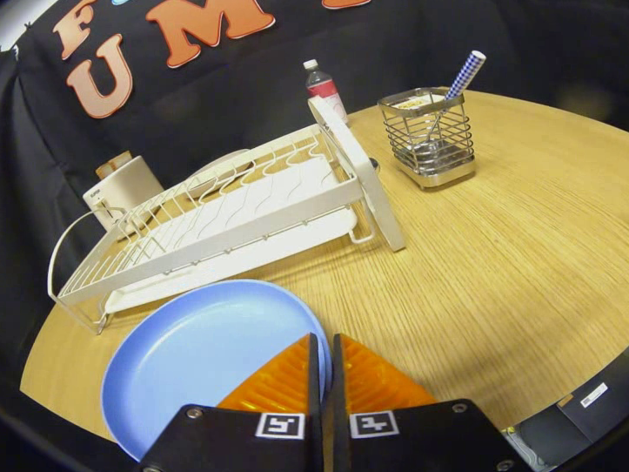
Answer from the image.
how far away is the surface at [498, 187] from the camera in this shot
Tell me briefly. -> 249 millimetres or so.
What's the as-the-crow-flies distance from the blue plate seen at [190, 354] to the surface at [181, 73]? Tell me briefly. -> Just about 851 millimetres.
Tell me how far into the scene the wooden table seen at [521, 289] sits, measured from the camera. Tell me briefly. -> Depth: 151 millimetres.
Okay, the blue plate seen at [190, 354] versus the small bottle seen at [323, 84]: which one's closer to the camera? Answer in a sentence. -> The blue plate is closer to the camera.
